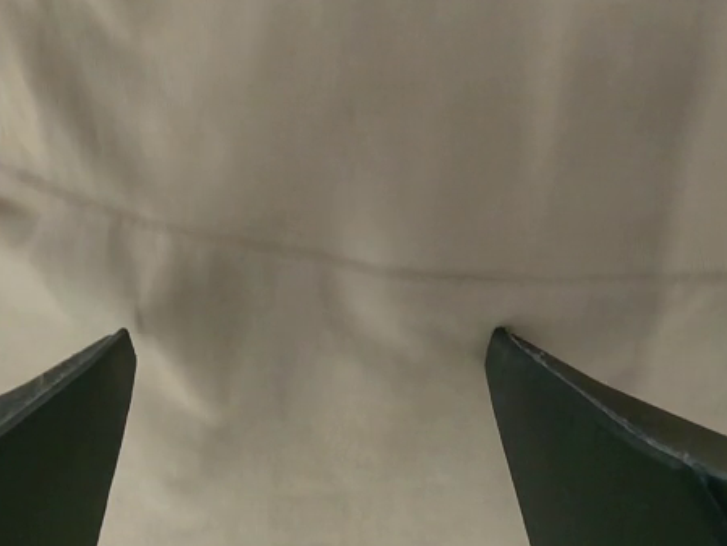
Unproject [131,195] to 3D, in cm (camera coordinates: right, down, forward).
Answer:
(-6.0, -2.0, 16.1)

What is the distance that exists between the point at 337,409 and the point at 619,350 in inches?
2.78

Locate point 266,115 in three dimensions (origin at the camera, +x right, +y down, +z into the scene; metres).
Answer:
(-0.023, -0.038, 0.150)

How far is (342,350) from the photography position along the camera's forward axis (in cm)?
16.3

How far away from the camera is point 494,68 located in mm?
139

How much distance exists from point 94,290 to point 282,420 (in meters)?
0.063

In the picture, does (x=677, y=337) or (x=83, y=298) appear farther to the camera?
(x=83, y=298)

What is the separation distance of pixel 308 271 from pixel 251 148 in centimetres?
3.3

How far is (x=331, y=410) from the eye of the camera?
168 mm

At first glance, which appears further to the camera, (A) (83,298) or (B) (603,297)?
(A) (83,298)

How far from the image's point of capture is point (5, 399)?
10.1 cm

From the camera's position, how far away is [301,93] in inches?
5.79

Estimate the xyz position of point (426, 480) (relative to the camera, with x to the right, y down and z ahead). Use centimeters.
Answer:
(1.6, 5.5, 16.9)

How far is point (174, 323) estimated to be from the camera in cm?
16.9

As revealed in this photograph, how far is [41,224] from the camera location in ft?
0.548

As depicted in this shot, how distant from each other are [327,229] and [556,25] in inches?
2.66

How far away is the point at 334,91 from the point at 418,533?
0.387 ft

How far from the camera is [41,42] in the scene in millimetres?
153

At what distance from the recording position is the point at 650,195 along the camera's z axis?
14.1 centimetres
